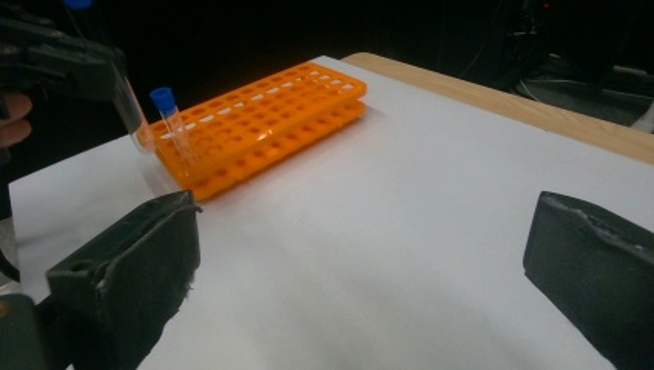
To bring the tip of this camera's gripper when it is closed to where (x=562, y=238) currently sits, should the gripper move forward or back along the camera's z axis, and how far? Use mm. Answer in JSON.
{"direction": "back", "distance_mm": 37}

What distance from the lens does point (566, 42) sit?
1.629 metres

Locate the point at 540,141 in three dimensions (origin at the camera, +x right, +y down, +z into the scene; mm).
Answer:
(231, -47, 360)

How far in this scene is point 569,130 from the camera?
400 mm

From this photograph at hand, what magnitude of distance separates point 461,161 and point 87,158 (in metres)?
0.463

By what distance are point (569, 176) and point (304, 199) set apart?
253 millimetres

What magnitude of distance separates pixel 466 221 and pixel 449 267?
53mm

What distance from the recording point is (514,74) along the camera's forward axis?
1.645 metres

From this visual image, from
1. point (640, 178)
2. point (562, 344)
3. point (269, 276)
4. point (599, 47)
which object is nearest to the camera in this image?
point (562, 344)

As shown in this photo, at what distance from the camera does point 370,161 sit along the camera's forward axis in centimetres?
36.6

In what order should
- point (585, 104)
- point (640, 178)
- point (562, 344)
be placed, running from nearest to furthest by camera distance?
1. point (562, 344)
2. point (640, 178)
3. point (585, 104)

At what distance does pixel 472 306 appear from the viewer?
0.230m

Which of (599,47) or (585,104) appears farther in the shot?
(585,104)

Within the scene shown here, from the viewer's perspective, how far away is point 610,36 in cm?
130.2

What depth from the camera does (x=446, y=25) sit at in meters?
1.389

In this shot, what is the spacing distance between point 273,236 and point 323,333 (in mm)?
100

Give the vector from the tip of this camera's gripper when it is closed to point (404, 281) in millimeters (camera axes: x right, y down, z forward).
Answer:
(50, 66, 138)

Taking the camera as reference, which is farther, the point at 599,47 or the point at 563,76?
the point at 563,76

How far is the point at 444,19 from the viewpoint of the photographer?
1382 millimetres

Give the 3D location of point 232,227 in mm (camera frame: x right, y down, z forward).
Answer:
(-88, 40, 313)

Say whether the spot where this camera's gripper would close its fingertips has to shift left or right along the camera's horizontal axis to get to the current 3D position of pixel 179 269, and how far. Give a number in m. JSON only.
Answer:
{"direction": "left", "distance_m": 0.043}

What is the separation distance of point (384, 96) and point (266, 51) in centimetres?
87.4

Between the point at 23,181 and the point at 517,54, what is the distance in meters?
1.876

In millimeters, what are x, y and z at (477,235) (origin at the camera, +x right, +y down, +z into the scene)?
(124, 42, 275)

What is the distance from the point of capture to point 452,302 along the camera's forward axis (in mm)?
233

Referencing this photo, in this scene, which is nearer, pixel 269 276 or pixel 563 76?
pixel 269 276

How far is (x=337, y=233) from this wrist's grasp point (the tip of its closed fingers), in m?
0.185
